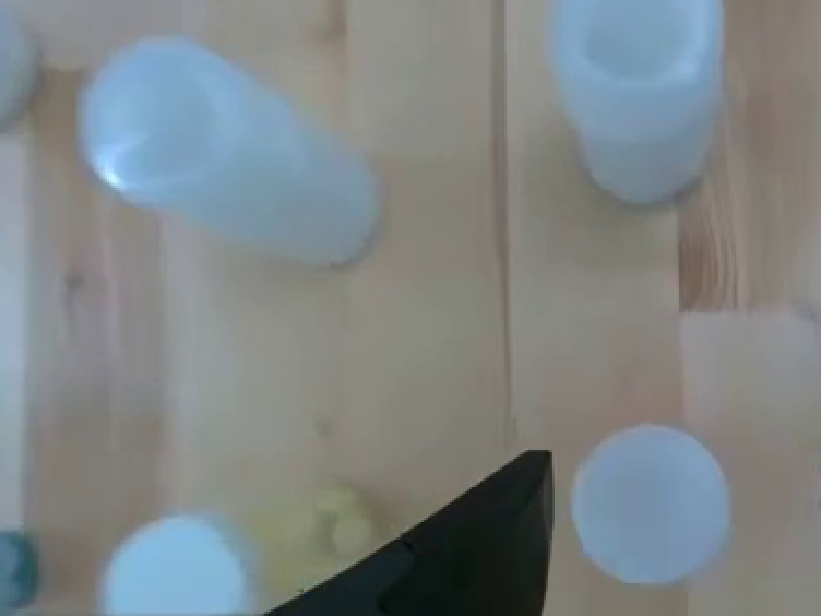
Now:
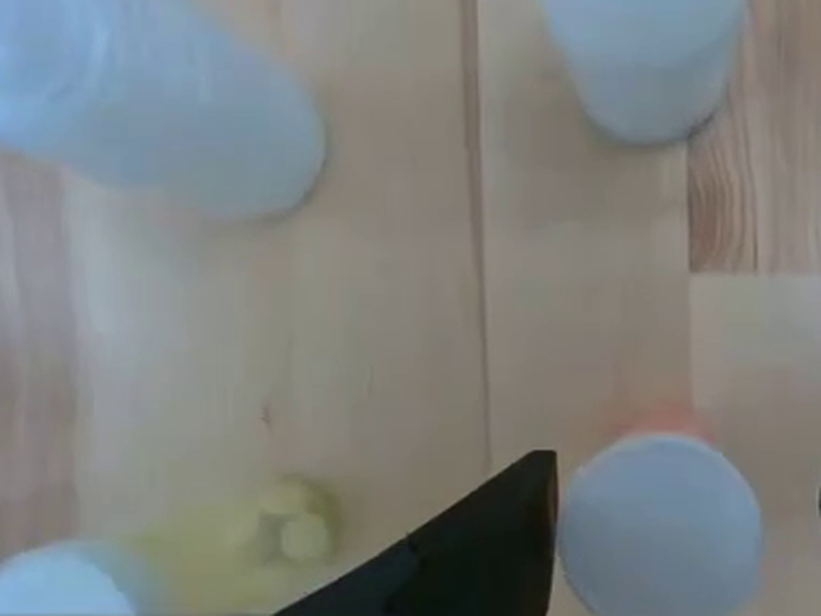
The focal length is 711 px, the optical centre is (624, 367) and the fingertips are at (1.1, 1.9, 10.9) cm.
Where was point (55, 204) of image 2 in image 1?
[156, 253]
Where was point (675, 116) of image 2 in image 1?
[664, 184]
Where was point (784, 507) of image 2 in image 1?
[766, 506]
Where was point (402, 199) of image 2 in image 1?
[442, 251]
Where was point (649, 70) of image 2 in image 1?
[643, 149]
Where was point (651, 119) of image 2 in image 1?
[645, 185]
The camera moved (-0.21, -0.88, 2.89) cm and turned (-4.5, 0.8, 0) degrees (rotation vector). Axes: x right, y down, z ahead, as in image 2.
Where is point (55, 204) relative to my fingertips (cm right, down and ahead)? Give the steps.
Same point in image 1: (156, 253)
Lens distortion: small
With the camera's turn undone = (156, 253) rotated by (4.5, -0.8, 0) degrees = (134, 193)
Parallax in x = 134 - 55 = 79 px
Pixels from centre = 134 - 624 = -490 px
Depth = (focal length * move right - pixels from centre * move ahead) / parallax = (711 * (-0.21) - (-490) * 2.89) / 79 = (-149.31 - (-1416.1)) / 79 = 1266.79 / 79 = 16.0 cm
Right of the camera ~ -13.0 cm
Down from the camera ~ -3.8 cm
Offset = (right, down, depth) - fingertips = (-13.0, -3.8, 16.0) - (1.1, 1.9, 10.9) = (-14.1, -5.7, 5.1) cm
If I closed now, would that point be between the fingertips? no
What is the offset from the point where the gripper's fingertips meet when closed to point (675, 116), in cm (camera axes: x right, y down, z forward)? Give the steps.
Same point in image 1: (664, 184)
Lens distortion: small, but there's too little parallax to triangulate reliably
Depth ~ 13.3 cm
Right of the camera = (x - centre x) * depth / focal length = (675 - 624) * 13.3 / 711 = 1.0 cm
Down from the camera = (y - centre y) * depth / focal length = (116 - 367) * 13.3 / 711 = -4.7 cm
Offset = (right, down, depth) - fingertips = (1.0, -4.7, 13.3) - (1.1, 1.9, 10.9) = (-0.1, -6.6, 2.4) cm
If I closed now, would that point be between the fingertips? no
